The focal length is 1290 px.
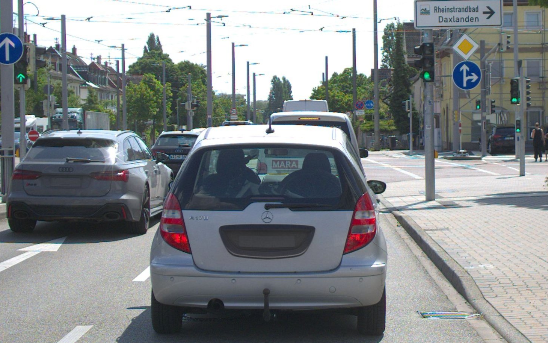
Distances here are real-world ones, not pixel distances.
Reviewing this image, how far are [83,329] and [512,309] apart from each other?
3.66m

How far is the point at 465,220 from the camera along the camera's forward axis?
64.2 ft

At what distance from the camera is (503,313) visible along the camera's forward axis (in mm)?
10892

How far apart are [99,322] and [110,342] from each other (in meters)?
0.98

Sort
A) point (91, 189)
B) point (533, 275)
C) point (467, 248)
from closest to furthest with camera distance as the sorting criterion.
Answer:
point (533, 275)
point (467, 248)
point (91, 189)

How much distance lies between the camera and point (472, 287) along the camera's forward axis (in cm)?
1219

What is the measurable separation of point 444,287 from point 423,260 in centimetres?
255

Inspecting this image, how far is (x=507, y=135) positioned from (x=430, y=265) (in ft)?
192

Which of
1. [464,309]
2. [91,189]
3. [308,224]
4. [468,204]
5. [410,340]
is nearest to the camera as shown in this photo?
[308,224]

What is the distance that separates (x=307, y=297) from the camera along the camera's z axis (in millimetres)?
8826

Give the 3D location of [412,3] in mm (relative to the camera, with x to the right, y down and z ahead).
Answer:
(2834, -3419, 26246)

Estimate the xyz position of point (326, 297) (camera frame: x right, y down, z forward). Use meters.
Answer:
(0.36, 0.86, 8.82)

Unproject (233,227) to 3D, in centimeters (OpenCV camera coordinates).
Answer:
(-28, 39, 891)

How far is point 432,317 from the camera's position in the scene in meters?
10.9

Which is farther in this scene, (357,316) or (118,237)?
(118,237)

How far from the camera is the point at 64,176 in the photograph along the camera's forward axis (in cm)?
1718

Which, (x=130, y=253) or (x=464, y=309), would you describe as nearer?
(x=464, y=309)

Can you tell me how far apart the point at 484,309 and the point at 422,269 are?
2.98m

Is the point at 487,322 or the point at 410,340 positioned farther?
the point at 487,322

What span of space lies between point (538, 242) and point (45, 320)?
7637mm

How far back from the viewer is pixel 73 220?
57.7 ft

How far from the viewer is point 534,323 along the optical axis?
10192 mm

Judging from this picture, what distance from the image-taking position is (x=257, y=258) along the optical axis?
893 cm
